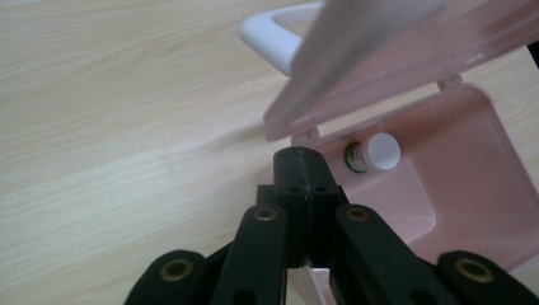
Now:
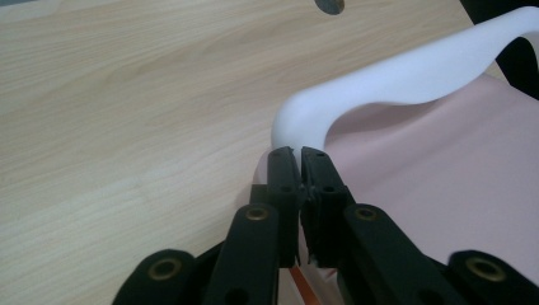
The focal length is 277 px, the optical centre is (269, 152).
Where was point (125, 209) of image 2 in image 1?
[151, 178]
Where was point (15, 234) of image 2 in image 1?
[55, 192]
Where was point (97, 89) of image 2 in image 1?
[131, 65]
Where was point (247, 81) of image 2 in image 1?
[272, 65]
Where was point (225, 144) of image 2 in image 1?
[247, 124]
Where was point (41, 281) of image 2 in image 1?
[75, 236]
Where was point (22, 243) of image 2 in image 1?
[60, 200]
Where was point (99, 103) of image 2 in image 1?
[133, 78]
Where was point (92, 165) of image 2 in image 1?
[123, 135]
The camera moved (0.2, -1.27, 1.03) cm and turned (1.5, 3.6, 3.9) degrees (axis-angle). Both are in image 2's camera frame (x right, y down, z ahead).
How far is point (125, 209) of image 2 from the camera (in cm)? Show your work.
Same point in image 1: (151, 178)
Lens distortion: small
With the camera's turn undone = (151, 178) rotated by (-1.5, -3.6, -3.9) degrees = (132, 195)
Disparity in y = 195 - 209 = -14 px
Pixels from centre = 195 - 152 = 43 px
Depth = (focal length * move down - pixels from centre * move ahead) / disparity = (277 * (-1.27) - 43 * 1.03) / (-14) = (-351.79 - 44.29) / (-14) = -396.08 / (-14) = 28.3 cm
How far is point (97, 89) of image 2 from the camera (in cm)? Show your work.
Same point in image 1: (131, 65)
Lens distortion: small
With the camera's turn undone = (131, 65) rotated by (-1.5, -3.6, -3.9) degrees = (104, 80)
Disparity in y = 80 - 89 = -9 px, too small to triangulate
Depth ~ 29.6 cm
